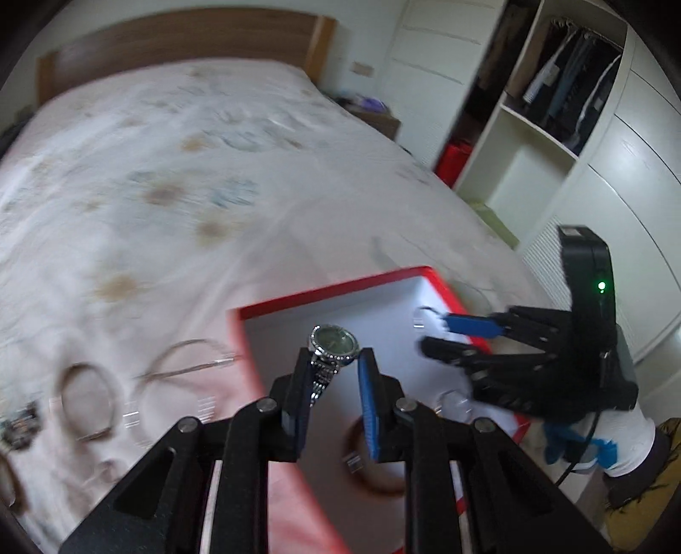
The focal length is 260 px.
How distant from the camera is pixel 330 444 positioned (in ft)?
0.54

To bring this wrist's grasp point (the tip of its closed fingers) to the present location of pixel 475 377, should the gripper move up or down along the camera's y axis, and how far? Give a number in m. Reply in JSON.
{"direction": "down", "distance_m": 0.022}

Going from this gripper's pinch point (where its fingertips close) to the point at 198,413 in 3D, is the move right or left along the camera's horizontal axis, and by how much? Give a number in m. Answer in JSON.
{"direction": "left", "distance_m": 0.103}

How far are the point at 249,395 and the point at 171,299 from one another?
0.364ft

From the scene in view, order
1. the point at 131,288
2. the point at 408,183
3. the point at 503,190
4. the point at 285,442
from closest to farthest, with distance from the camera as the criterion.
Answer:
1. the point at 285,442
2. the point at 131,288
3. the point at 408,183
4. the point at 503,190

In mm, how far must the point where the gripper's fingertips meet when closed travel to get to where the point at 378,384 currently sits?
43

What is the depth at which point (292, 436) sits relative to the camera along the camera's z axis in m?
0.07

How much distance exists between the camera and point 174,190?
288 mm

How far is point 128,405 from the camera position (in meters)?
0.14

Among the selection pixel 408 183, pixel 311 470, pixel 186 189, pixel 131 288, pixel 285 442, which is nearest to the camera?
pixel 285 442

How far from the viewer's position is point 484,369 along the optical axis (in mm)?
146

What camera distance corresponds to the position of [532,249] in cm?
95.0

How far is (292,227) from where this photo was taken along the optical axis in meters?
0.29

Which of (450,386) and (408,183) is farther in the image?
(408,183)

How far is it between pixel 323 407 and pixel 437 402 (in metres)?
0.10

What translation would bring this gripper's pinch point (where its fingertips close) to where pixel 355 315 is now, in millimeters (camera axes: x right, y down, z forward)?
(17, -8, 114)

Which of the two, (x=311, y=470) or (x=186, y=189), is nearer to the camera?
(x=311, y=470)

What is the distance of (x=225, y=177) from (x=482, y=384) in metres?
0.39

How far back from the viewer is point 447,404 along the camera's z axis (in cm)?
21.1

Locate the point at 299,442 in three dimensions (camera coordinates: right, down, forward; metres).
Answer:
(-0.012, 0.049, 0.072)

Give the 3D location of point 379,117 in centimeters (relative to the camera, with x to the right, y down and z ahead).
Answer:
(26.1, -106.4, 138.2)

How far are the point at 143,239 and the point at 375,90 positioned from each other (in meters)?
2.00

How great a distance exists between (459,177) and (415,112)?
0.50m

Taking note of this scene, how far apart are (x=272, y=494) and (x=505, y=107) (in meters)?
1.57

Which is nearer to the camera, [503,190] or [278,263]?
[278,263]

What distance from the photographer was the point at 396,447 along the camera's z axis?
2.62 inches

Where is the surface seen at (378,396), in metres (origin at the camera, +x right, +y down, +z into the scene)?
(0.014, 0.037, 0.084)
